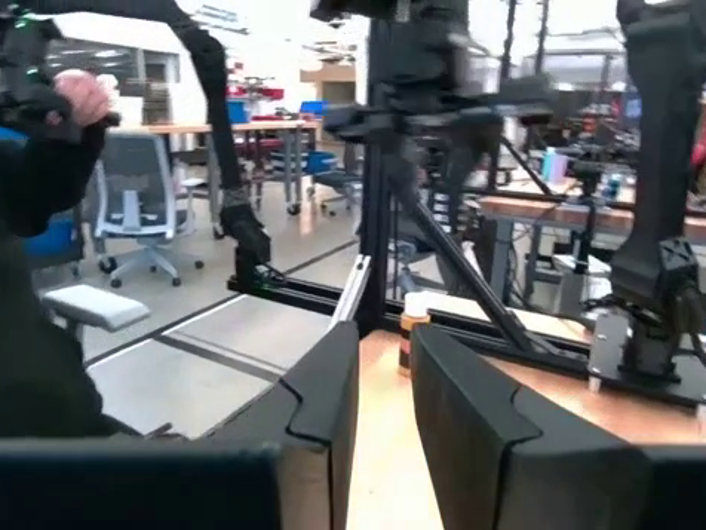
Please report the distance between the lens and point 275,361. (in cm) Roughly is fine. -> Roughly 228 centimeters
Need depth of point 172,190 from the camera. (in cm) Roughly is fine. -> Roughly 315 centimeters
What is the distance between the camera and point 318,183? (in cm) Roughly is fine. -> Roughly 533 centimeters
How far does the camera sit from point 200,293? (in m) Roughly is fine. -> Roughly 3.09 meters
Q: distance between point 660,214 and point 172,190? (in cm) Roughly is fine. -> Roughly 308 centimeters
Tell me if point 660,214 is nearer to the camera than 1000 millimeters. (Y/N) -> Y
